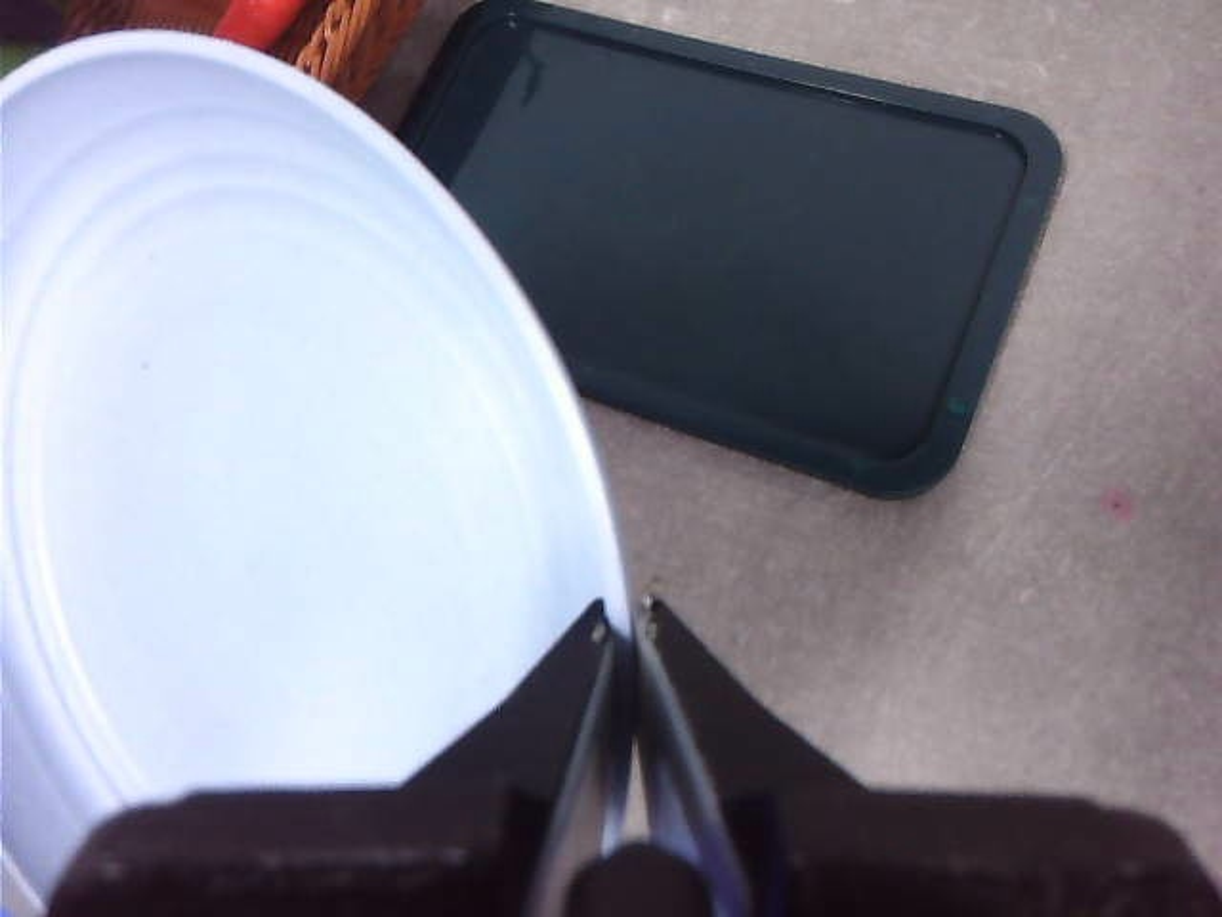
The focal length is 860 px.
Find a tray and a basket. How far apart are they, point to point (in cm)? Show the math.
Tray: pixel (745, 239), depth ≈ 34.6 cm
Basket: pixel (363, 39), depth ≈ 34.9 cm
Difference in the image plane ≈ 17.4 cm
Depth difference = 34.9 - 34.6 = 0.3 cm
Straight-line distance = sqrt(difference in the image plane^2 + depth difference^2) = sqrt(17.4^2 + 0.3^2) = 17.4 cm
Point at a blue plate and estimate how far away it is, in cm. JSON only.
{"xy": [249, 459], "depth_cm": 17.1}
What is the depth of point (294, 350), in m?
0.161
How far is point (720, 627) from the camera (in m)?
0.307
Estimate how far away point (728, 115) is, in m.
0.364
